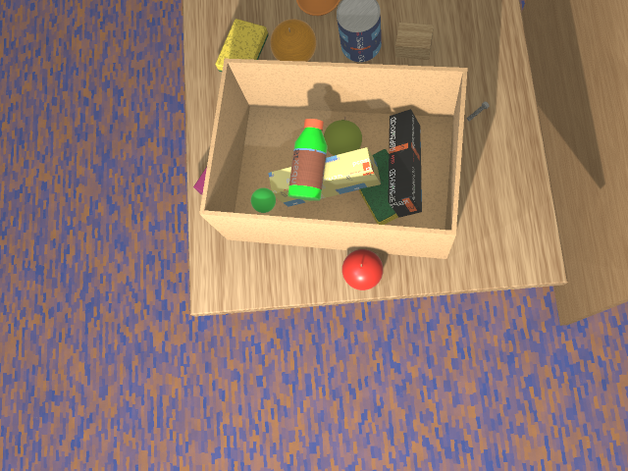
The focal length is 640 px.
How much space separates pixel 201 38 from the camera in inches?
48.79

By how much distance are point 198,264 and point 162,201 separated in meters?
0.872

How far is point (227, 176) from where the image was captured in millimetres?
1079

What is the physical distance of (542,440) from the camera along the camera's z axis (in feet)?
5.474

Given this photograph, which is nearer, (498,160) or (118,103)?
(498,160)

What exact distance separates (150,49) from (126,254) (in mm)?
682

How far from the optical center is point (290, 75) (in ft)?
3.437

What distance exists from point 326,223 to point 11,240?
55.64 inches

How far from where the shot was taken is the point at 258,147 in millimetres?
1168

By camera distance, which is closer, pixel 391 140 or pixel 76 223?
pixel 391 140

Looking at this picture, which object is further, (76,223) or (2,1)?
(2,1)

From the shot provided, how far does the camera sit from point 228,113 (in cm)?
105.5

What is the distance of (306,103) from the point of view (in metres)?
1.148

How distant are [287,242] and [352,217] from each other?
0.121m

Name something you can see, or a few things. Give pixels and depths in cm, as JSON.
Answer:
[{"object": "bottle", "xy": [308, 162], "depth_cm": 98.3}, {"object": "box", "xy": [336, 176], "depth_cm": 101.1}, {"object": "can", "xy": [359, 28], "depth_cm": 108.1}, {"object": "ball", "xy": [263, 200], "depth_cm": 100.2}]

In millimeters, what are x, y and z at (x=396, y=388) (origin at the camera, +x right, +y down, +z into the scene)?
(223, 410, 1741)

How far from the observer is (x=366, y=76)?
1.023m

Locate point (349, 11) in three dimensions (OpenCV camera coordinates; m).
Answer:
(0.060, -0.379, 1.090)
